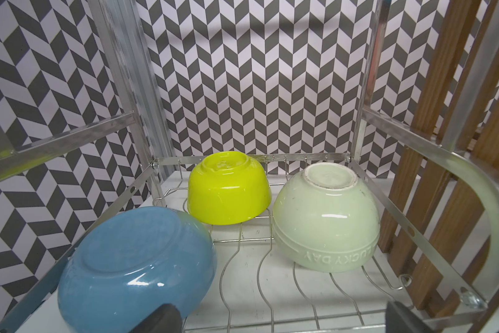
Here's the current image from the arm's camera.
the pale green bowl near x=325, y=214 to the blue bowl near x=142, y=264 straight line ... 0.156 meters.
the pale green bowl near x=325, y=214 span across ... 0.103 meters.
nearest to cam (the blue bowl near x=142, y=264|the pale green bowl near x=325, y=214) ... The blue bowl.
